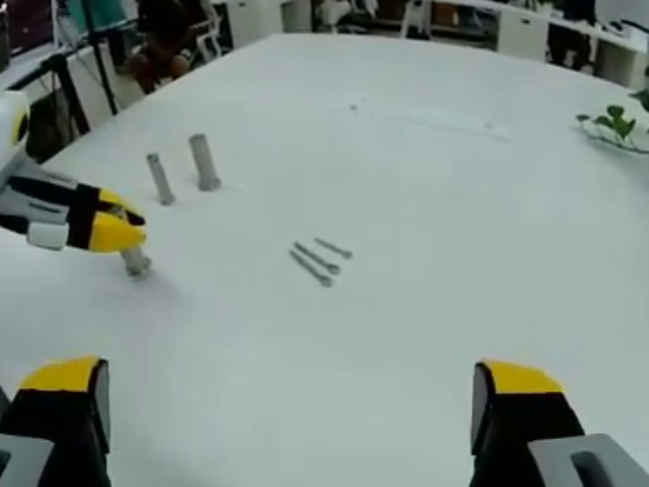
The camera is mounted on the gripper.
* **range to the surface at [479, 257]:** 302 millimeters
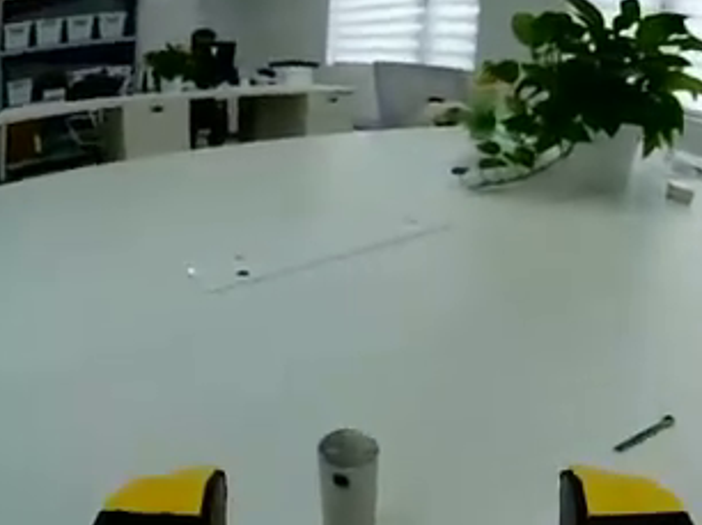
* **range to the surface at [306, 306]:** 365 millimeters
